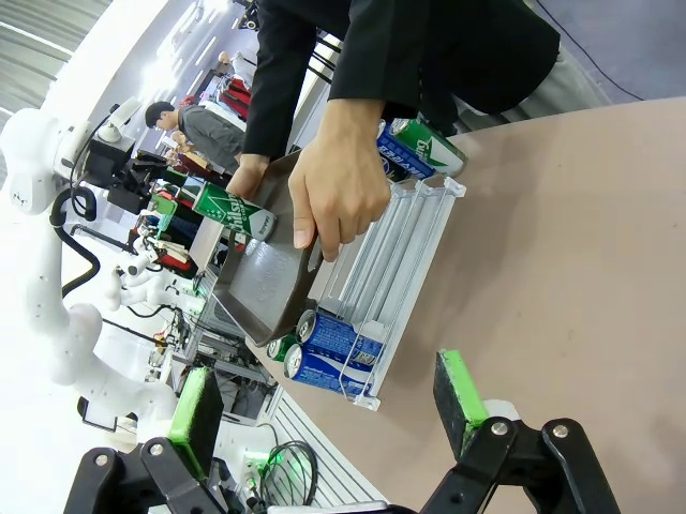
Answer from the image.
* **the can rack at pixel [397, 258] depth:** 67 cm
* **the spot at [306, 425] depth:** 96 cm
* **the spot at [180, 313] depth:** 284 cm
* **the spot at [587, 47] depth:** 149 cm
